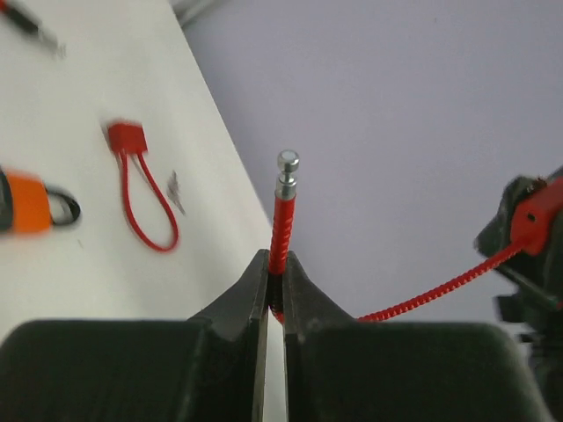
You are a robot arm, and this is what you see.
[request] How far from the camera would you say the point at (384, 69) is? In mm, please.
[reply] about 564 millimeters
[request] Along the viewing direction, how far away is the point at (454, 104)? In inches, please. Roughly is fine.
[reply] about 21 inches
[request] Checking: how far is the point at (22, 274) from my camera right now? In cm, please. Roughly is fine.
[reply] about 21 centimeters
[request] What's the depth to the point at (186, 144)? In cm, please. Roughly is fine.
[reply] about 45 centimeters
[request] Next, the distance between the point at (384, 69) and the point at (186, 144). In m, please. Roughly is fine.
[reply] about 0.35 meters
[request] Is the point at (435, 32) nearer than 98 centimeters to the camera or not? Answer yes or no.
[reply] yes
